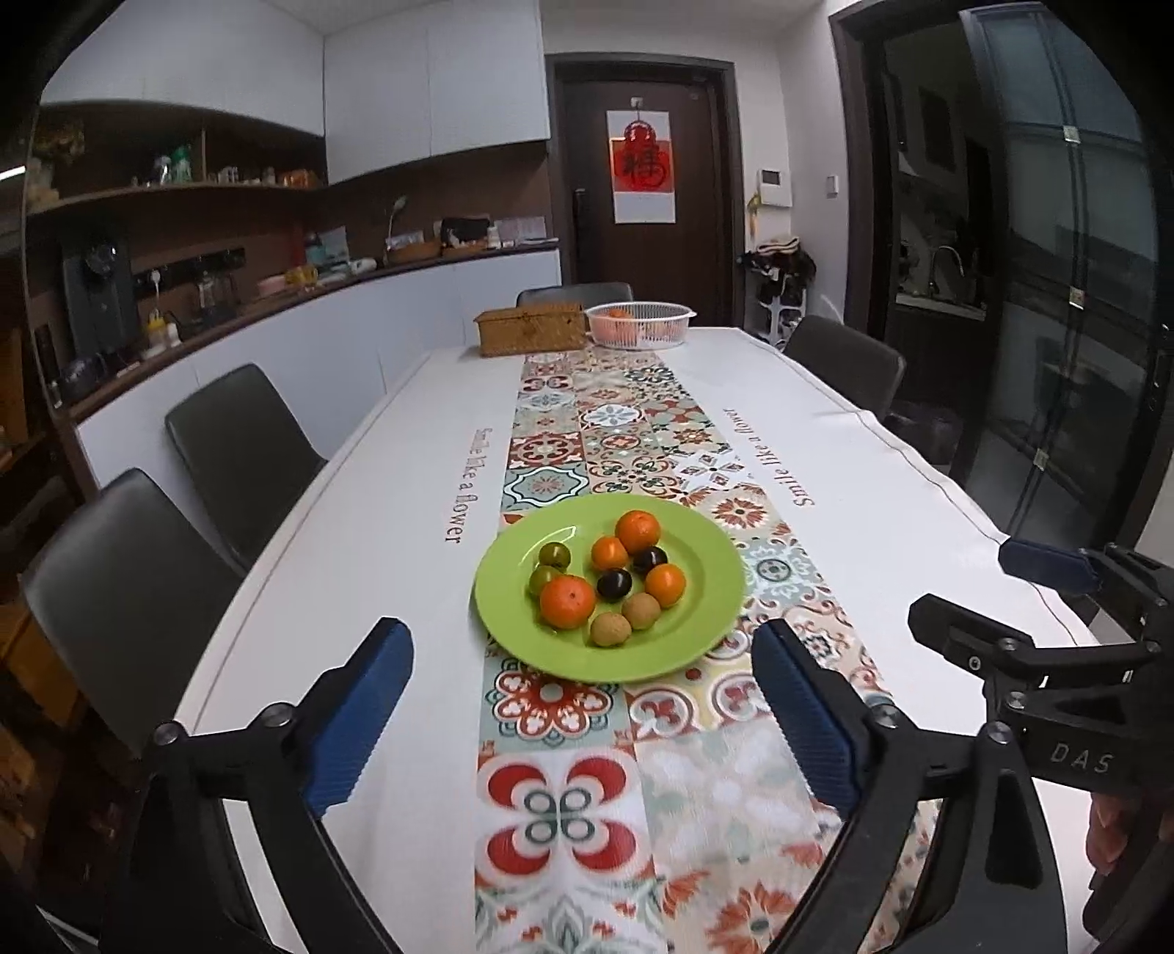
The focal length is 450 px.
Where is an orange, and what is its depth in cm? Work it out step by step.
Pixel: (569, 597)
Opposite edges: (539, 602), (595, 602)
Size in the image = 595 - 539 = 56 px
True size ≈ 4.1 cm
Distance = focal length * true size / size in the image = 450 * 4.1 / 56 = 32.9 cm
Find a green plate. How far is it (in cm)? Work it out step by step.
Pixel: (695, 541)
Opposite edges: (474, 588), (744, 588)
Size in the image = 744 - 474 = 270 px
True size ≈ 21.6 cm
Distance = focal length * true size / size in the image = 450 * 21.6 / 270 = 36.0 cm
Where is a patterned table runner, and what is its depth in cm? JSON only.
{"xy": [646, 816], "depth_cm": 21.1}
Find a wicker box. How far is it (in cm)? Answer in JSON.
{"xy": [527, 329], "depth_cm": 100.7}
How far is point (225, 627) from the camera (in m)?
0.34
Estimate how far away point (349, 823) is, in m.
0.20
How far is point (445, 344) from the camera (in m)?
1.91
